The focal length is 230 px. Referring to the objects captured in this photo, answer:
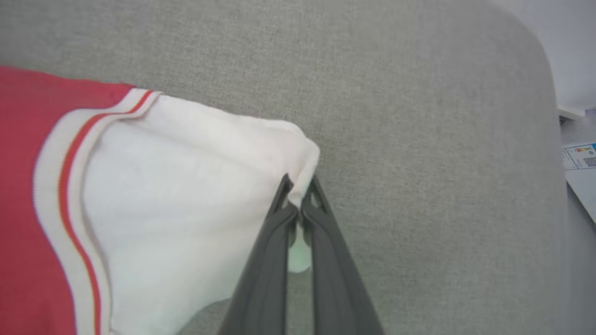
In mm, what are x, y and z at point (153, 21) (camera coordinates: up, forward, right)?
(100, 153, -100)

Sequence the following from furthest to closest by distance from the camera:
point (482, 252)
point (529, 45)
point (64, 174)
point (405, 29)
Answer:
point (529, 45)
point (405, 29)
point (482, 252)
point (64, 174)

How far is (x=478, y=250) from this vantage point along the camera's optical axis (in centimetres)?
16.3

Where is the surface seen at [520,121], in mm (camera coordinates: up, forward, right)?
(39, 196, 201)

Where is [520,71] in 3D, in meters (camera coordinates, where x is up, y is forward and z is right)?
(0.091, 0.210, 0.218)

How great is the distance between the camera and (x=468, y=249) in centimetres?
16.1

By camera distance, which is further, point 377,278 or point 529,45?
point 529,45

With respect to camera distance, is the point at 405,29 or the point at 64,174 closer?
the point at 64,174

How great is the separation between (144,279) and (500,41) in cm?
35.5

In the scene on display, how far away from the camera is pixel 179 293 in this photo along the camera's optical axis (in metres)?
0.127

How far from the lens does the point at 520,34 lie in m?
0.227

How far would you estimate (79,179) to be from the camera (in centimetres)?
12.7

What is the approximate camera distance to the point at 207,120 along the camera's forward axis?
139mm

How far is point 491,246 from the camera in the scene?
0.544 feet

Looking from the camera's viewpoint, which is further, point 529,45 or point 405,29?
point 529,45

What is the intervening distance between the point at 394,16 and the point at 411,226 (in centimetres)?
17.4

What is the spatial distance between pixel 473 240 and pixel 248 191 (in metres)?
0.167

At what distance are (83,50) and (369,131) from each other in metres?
0.199

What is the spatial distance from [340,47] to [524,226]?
20.7 cm

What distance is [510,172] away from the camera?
0.596 feet

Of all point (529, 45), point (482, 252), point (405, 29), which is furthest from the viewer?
point (529, 45)

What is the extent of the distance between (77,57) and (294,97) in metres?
0.144

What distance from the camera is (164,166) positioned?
13.3cm
